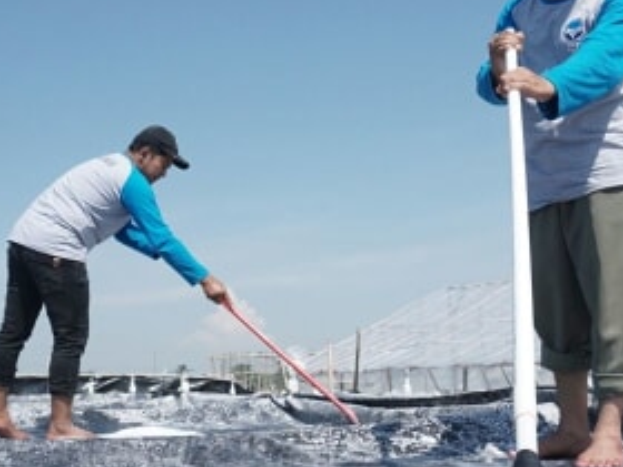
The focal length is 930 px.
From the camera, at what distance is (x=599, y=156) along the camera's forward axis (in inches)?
88.4

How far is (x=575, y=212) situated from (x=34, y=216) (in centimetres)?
181

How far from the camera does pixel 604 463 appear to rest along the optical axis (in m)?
2.11

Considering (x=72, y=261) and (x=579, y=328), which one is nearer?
(x=579, y=328)

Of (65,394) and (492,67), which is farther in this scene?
(65,394)

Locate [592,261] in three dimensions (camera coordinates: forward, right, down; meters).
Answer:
(2.21, 0.66, 0.07)

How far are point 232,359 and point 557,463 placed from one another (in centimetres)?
2082

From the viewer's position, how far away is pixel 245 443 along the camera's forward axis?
2.37 metres

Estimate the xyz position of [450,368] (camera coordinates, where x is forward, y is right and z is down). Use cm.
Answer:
(1520, 225, 219)

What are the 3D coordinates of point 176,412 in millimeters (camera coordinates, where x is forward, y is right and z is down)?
(4173, -608, 807)

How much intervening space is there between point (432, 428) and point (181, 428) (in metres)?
1.18

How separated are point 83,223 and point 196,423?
120 cm

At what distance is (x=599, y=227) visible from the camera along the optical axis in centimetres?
220

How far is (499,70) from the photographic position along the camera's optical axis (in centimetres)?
209

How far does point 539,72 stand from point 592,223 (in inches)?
18.3

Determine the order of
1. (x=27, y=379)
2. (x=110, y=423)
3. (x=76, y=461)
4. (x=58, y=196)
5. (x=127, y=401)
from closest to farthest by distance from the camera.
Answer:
(x=76, y=461)
(x=58, y=196)
(x=110, y=423)
(x=127, y=401)
(x=27, y=379)

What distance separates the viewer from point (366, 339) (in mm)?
19458

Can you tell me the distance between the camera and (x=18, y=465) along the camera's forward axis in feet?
6.47

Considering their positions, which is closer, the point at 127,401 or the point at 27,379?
the point at 127,401

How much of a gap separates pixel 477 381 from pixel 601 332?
1258 cm

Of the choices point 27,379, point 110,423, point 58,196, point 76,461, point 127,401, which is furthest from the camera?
point 27,379

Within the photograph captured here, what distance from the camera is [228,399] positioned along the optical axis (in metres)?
4.75

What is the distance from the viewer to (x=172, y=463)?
2.20 m
